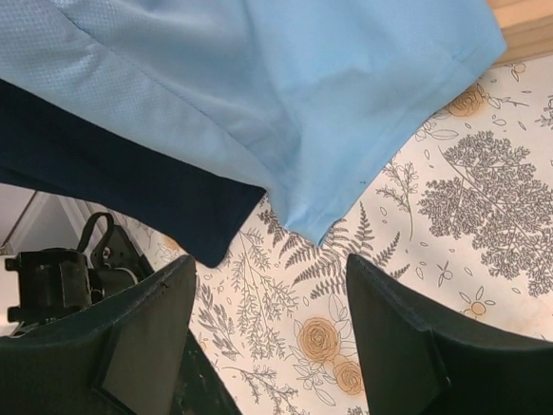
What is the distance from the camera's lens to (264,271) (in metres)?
0.375

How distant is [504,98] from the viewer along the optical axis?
0.290 metres

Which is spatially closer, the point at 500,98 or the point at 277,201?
the point at 500,98

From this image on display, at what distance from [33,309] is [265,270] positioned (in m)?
0.216

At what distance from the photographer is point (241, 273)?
0.389 m

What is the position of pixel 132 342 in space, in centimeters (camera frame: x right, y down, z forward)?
(-3.2, 3.0, 8.3)

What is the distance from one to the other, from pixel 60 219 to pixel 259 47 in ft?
1.544

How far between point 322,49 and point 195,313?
0.298 m

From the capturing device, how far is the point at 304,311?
13.64 inches

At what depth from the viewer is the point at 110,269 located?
450 mm

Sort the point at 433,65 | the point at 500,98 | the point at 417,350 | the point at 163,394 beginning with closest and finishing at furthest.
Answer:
1. the point at 417,350
2. the point at 163,394
3. the point at 433,65
4. the point at 500,98

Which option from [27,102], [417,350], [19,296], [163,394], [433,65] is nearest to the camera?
[417,350]

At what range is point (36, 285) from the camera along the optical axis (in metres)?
0.343

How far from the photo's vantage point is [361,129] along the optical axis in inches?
13.58

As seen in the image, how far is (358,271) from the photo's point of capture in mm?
125

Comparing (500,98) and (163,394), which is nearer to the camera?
(163,394)

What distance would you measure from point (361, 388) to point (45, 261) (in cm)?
31.7

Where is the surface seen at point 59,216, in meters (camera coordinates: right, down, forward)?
(-0.348, 0.015, 0.591)

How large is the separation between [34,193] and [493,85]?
692 mm

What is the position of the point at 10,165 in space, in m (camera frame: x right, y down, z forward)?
(-0.176, -0.028, 0.243)

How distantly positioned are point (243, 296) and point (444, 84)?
0.866 feet

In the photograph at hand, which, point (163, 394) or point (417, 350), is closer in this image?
point (417, 350)

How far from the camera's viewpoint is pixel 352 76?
303mm
